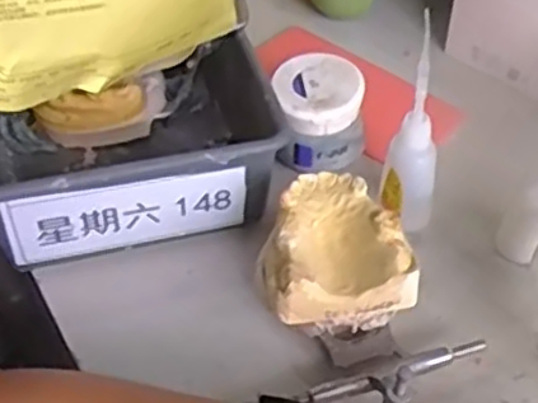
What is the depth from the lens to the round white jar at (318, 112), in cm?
45.0
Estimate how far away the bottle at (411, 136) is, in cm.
40.5
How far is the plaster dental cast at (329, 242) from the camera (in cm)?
38.3
